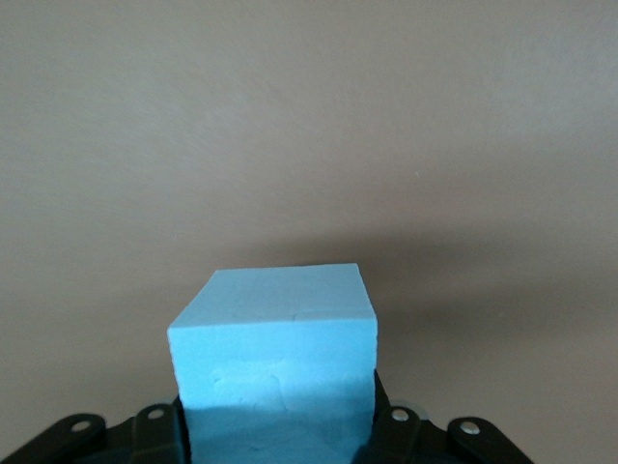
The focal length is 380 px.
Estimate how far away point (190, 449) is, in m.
0.122
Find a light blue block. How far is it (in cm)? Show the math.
Pixel: (273, 345)
Endpoints: (173, 363), (375, 363)
Size in pixels = 375 - 173 = 202 px
Actual size ≈ 6.2 cm
Distance = focal length · actual size / size in pixels = 380 · 6.2 / 202 = 11.7 cm
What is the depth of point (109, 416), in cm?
24.6
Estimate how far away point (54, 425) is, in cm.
10.7
